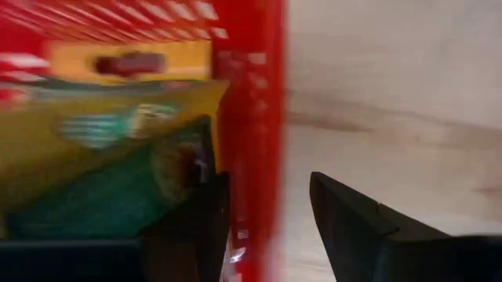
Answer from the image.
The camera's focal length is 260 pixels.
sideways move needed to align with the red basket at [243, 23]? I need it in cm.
Something like 1.3 cm left.
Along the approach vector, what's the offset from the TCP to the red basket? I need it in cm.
2.8 cm from the fingertips.
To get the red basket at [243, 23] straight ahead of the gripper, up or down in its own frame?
You'd move up.
